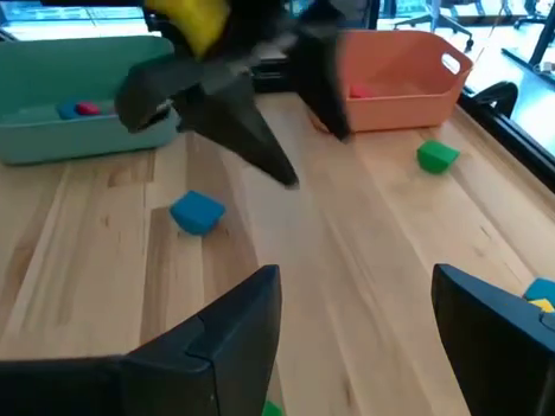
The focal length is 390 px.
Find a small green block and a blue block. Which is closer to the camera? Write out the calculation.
Small green block: pixel (438, 155), depth ≈ 41.2 cm
Blue block: pixel (197, 212), depth ≈ 32.6 cm
Compare the depths: 32.6 < 41.2
Closer: blue block
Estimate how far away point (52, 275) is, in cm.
29.4
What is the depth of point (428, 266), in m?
0.325
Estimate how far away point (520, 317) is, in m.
0.073
